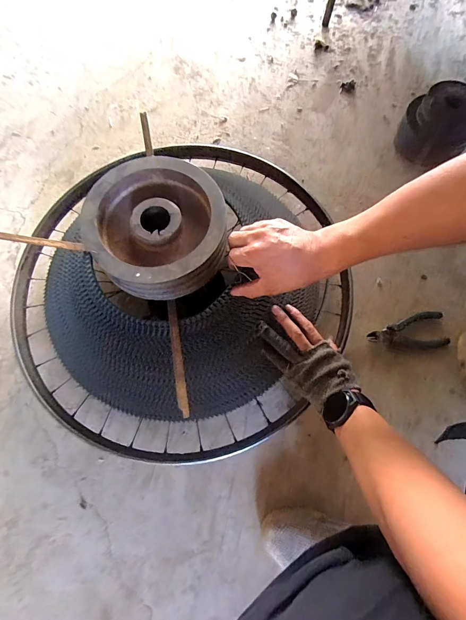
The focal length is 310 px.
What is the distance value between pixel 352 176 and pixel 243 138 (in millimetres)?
282

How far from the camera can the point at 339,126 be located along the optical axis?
799 millimetres

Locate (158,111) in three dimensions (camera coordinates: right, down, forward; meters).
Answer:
(-0.192, -0.514, 0.807)

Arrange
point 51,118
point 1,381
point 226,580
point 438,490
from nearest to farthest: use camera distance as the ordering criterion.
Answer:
point 438,490
point 226,580
point 1,381
point 51,118

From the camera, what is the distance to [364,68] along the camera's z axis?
85.3 cm

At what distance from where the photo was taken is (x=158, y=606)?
48.9 centimetres

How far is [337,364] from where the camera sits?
47.0cm

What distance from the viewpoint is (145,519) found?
0.528m

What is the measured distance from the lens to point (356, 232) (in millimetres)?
336

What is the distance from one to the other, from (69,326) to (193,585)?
1.516 ft

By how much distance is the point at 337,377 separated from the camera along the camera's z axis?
1.488 feet

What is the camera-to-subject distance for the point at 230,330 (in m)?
0.465

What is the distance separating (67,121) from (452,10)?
3.803ft

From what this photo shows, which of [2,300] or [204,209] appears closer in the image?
[204,209]

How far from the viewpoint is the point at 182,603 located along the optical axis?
487 mm

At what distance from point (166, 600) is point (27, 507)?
278 mm

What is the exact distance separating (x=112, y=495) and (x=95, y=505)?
34mm

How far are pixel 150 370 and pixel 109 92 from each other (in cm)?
80.4

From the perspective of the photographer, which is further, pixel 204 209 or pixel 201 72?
pixel 201 72

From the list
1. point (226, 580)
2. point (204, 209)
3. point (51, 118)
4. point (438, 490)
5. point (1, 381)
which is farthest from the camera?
point (51, 118)

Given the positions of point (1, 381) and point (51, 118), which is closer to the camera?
point (1, 381)

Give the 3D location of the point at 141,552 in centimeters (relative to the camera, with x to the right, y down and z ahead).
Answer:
(-15.1, 40.3, 51.6)

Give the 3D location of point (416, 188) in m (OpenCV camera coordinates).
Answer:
(0.177, -0.117, 0.300)
